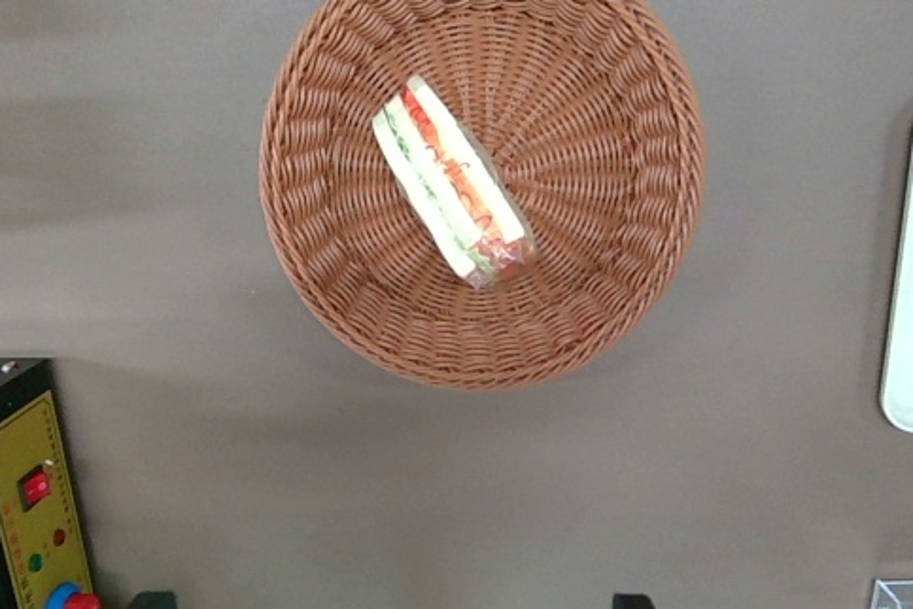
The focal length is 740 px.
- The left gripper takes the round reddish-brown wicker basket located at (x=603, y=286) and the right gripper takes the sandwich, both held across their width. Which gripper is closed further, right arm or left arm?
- Right arm
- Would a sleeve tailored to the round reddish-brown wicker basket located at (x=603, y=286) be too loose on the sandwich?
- Yes
